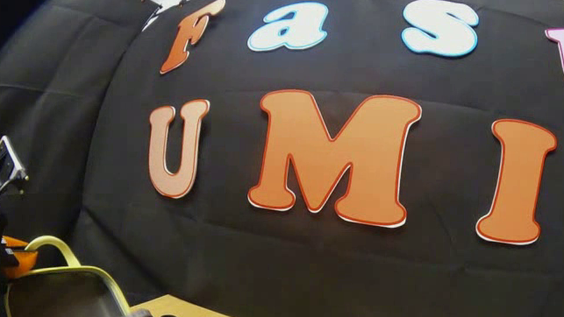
Q: I wonder if pixel x=475, y=186 is further away from the camera than pixel x=122, y=211.
A: no
Q: Between pixel x=293, y=211 and pixel x=127, y=247, how far is it?
A: 623 mm
Q: For this image, is the camera closer to pixel x=425, y=109 or not, when compared with pixel x=293, y=211?
A: yes
Q: Give me the depth of pixel x=132, y=186.
A: 834 mm
